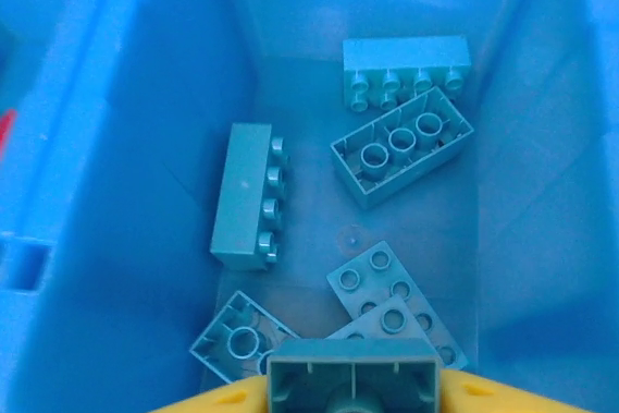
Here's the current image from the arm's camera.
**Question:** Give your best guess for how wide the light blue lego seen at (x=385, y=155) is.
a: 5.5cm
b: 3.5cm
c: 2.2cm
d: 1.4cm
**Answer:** b

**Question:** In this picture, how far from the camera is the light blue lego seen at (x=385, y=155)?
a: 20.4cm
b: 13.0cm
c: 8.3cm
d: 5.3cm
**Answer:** a

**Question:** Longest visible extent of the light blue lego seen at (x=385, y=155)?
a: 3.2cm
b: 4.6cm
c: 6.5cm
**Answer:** c

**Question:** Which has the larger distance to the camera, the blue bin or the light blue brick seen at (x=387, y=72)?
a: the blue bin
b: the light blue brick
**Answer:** b

